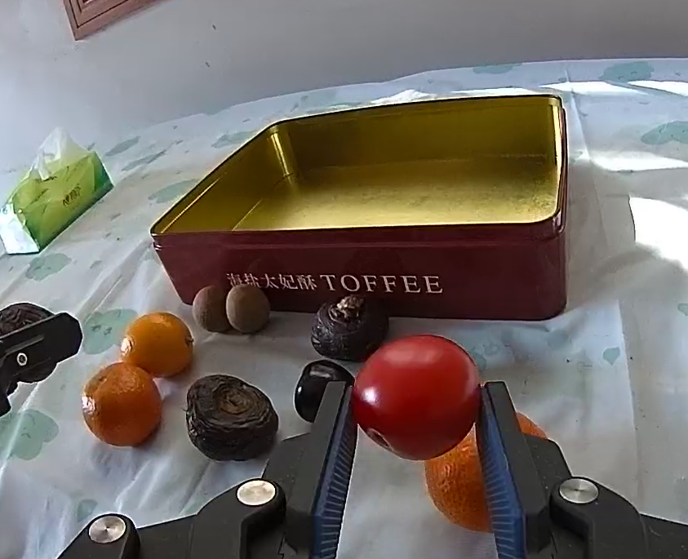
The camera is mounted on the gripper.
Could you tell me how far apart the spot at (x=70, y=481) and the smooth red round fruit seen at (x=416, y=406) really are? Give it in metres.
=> roughly 0.20 metres
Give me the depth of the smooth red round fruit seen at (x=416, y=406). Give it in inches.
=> roughly 4 inches
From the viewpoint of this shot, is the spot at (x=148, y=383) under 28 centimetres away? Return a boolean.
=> true
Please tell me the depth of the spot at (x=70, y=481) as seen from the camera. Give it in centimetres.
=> roughly 21 centimetres
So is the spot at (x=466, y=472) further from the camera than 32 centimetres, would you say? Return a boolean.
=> false
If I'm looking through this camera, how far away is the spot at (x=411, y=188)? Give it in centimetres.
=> roughly 35 centimetres
